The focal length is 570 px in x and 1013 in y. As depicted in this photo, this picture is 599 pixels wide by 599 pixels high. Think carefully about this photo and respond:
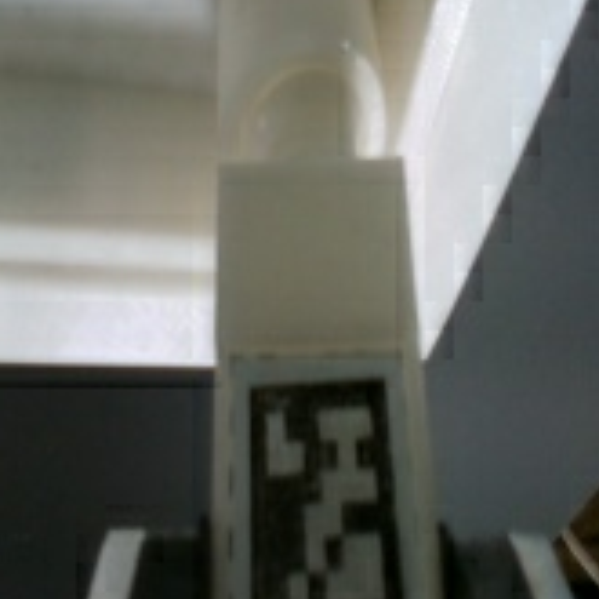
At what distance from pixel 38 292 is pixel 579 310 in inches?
7.12

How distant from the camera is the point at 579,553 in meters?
2.141

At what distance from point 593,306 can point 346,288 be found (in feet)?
0.539

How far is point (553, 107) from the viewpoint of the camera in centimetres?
15.9

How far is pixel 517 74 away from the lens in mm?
109

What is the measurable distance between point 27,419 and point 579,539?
229.3 cm

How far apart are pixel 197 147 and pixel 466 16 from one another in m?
0.063

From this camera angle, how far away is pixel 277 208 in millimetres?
81

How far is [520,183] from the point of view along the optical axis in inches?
6.83

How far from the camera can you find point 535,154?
0.550 feet

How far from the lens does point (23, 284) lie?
12.5 cm

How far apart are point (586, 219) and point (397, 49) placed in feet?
0.331

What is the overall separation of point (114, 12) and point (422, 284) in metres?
0.080

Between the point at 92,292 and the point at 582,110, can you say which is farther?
the point at 582,110

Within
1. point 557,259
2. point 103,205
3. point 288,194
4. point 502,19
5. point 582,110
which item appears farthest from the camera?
point 557,259

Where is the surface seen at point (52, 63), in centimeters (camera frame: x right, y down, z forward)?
(-5.7, -3.1, 13.0)

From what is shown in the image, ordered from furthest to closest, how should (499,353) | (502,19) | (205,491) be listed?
(205,491), (499,353), (502,19)

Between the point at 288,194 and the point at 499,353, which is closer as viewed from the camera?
the point at 288,194

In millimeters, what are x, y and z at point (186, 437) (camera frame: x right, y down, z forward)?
(-45, 31, 232)

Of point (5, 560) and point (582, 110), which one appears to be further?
point (5, 560)

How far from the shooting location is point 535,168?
0.560ft

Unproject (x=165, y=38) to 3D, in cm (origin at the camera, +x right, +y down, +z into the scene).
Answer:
(-3.1, -3.4, 13.0)

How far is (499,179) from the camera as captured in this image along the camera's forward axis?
0.406ft
